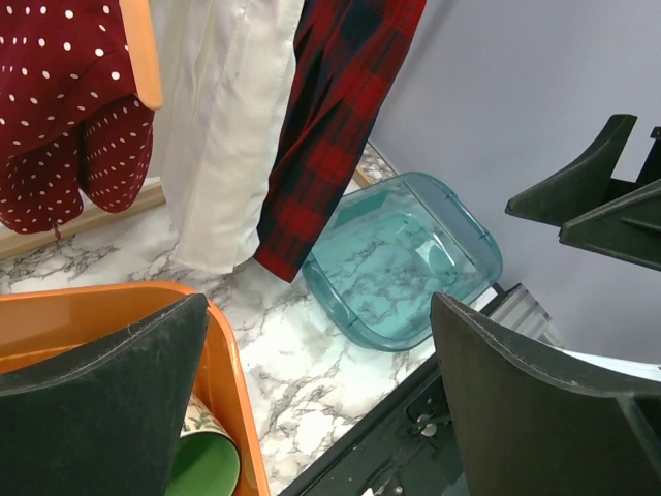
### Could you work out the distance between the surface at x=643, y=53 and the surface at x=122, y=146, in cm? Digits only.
66.8

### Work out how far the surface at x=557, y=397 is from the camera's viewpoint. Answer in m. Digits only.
0.064

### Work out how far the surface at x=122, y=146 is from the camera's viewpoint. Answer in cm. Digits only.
22.4

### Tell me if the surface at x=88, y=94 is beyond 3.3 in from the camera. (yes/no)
yes

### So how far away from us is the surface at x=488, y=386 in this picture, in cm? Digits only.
9.4

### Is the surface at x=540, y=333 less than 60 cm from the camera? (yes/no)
no

